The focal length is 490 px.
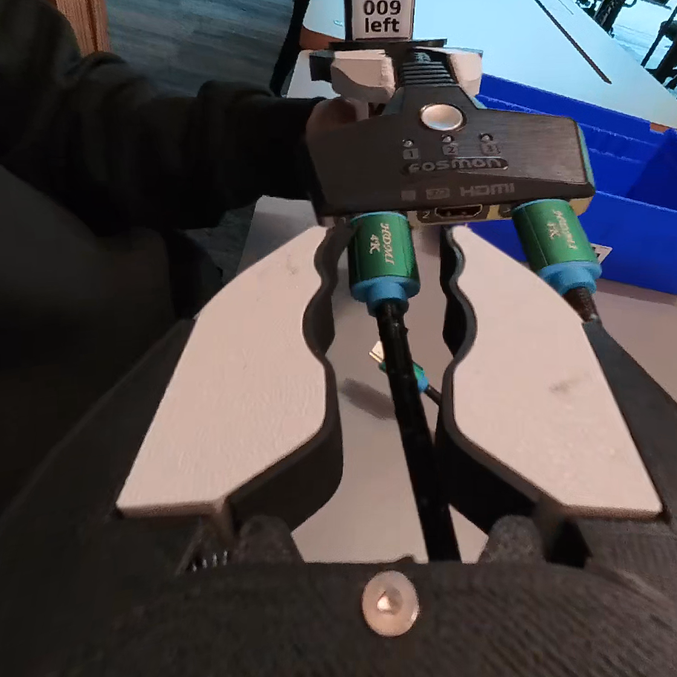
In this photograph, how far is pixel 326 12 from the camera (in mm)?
748

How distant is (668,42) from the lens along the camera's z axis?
3.35m

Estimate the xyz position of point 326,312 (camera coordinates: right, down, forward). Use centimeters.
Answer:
(-0.1, -0.6, 10.3)

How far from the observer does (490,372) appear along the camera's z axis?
3.21 inches

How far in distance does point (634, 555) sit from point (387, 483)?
0.26m

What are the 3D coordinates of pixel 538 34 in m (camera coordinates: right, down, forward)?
(0.455, -0.681, 0.956)

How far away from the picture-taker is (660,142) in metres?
0.54

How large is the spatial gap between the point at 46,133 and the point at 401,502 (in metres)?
0.35

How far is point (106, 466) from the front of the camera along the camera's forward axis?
75 mm

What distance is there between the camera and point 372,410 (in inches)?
13.35

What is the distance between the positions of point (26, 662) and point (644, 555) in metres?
0.07

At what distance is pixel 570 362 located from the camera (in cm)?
8.2

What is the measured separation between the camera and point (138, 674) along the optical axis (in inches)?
2.07

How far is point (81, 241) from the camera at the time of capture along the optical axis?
11.92 inches

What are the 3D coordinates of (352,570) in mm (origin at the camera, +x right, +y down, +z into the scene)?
(2, 24, 57)
